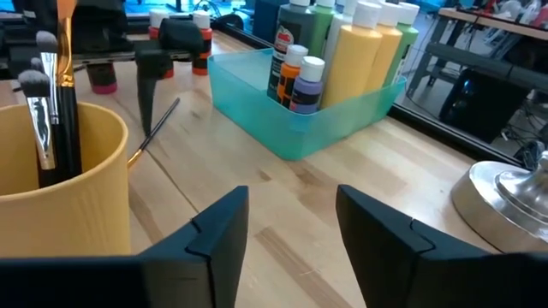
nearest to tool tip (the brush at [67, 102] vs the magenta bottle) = The brush
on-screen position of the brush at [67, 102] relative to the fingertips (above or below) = Above
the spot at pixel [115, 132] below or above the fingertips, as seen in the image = Above
